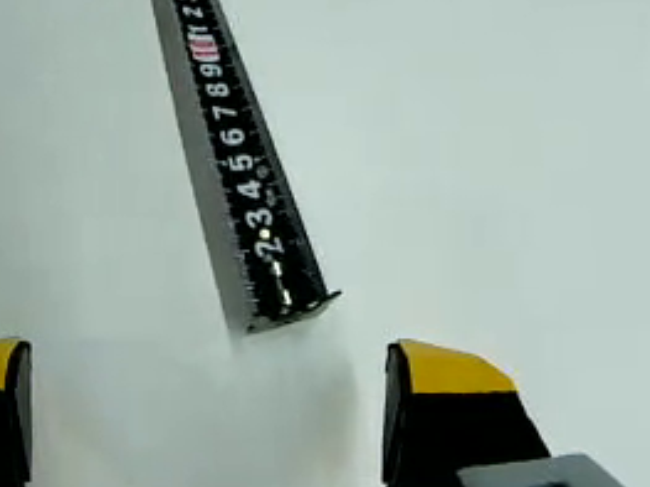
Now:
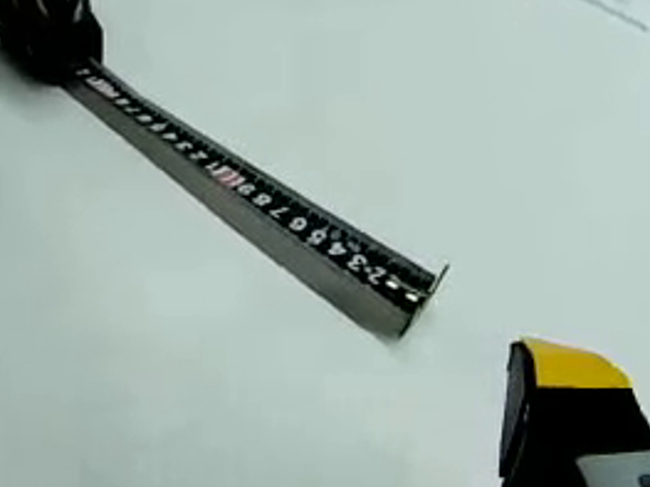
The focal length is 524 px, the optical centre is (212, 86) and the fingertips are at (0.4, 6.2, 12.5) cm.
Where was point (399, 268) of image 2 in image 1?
[297, 255]
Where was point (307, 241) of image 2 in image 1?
[224, 161]
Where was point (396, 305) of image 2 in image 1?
[256, 300]
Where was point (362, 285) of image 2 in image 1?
[238, 250]
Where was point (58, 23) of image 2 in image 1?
out of view
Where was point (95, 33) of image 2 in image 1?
out of view
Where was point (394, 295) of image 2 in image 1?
[265, 285]
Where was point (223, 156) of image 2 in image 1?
[217, 25]
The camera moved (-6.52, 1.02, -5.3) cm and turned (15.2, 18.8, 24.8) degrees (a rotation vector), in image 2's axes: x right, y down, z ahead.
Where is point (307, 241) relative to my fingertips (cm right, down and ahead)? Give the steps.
Match in image 1: (224, 161)
Lens distortion: small
Without the rotation = (224, 161) rotated by (-15.2, -18.8, -24.8) degrees = (113, 340)
Parallax in x = 113 - 307 = -194 px
Pixels from centre = 113 - 212 = -99 px
Depth = (focal length · move right - pixels from centre · move ahead) / parallax = (524 · (-6.52) - (-99) · (-5.3)) / (-194) = (-3416.48 - 524.7) / (-194) = -3941.18 / (-194) = 20.3 cm
Right of the camera ≈ 3.9 cm
Down from the camera ≈ 6.3 cm
Offset = (right, down, depth) - fingertips = (3.9, 6.3, 20.3) - (0.4, 6.2, 12.5) = (3.5, 0.1, 7.8) cm
Between the fingers? no
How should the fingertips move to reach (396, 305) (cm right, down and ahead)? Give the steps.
Match in image 1: (256, 300)
Lens distortion: too large to triangulate
Estimated depth ≈ 17.3 cm
Right of the camera ≈ 6.8 cm
Down from the camera ≈ 8.1 cm
Offset = (right, down, depth) - fingertips = (6.8, 8.1, 17.3) - (0.4, 6.2, 12.5) = (6.4, 1.9, 4.8) cm
Between the fingers? no
